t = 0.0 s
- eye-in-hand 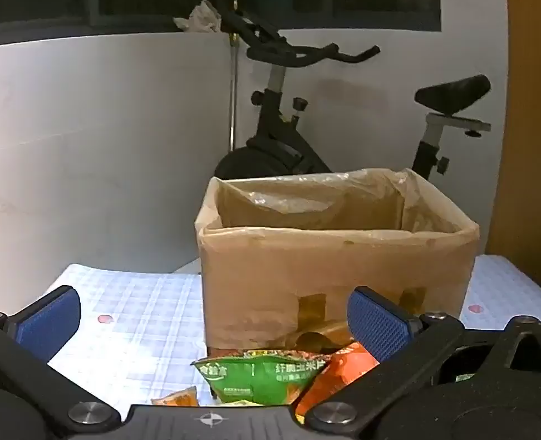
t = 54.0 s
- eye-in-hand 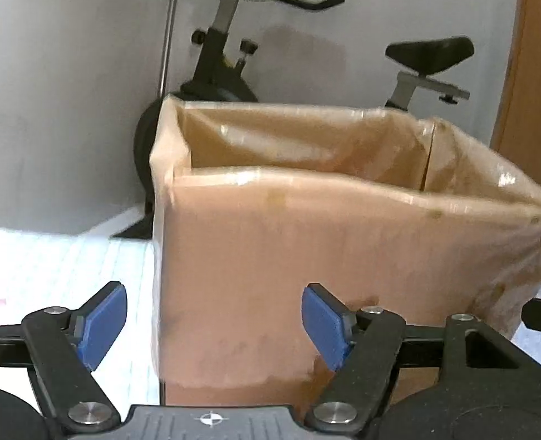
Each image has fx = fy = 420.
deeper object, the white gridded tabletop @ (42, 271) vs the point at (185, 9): The point at (185, 9)
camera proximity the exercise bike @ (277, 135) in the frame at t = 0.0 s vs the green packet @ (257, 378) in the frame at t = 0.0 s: The green packet
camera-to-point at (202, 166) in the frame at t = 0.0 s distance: 67.0 inches
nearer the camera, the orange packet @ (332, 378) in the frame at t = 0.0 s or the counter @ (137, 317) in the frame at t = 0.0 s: The orange packet
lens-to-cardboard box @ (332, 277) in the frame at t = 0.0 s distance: 15.3 inches
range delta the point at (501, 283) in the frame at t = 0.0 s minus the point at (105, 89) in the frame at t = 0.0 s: -21.3 inches
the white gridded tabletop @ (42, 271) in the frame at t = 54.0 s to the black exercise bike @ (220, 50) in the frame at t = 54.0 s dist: 36.0 inches
